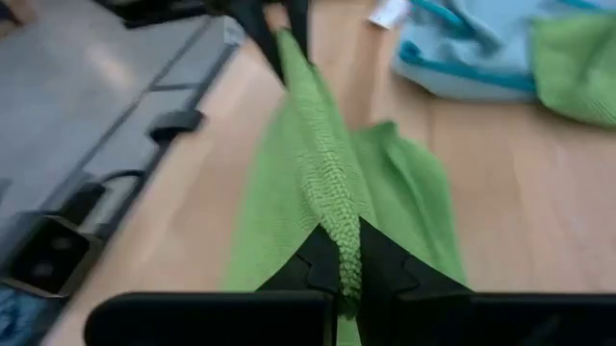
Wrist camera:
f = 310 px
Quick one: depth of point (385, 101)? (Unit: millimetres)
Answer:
About 259 millimetres
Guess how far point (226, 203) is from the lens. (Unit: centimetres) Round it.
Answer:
About 23 centimetres
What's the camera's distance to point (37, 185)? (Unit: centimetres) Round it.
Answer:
About 166 centimetres
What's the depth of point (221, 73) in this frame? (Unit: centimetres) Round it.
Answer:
About 36 centimetres
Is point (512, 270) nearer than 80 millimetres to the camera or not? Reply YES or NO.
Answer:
NO
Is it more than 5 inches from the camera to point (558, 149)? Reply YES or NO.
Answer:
YES
